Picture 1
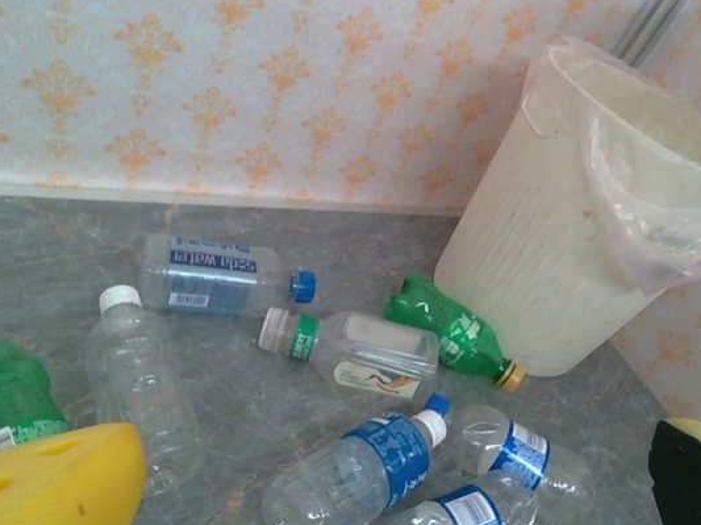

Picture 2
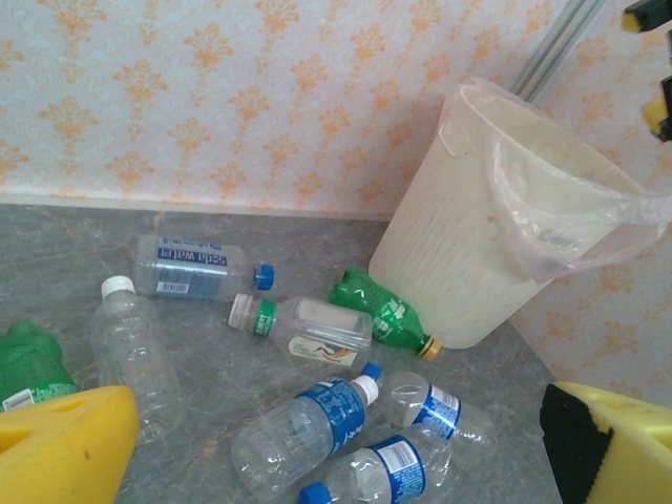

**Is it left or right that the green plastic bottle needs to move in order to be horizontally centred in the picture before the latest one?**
right

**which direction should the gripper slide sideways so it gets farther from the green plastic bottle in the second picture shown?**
right

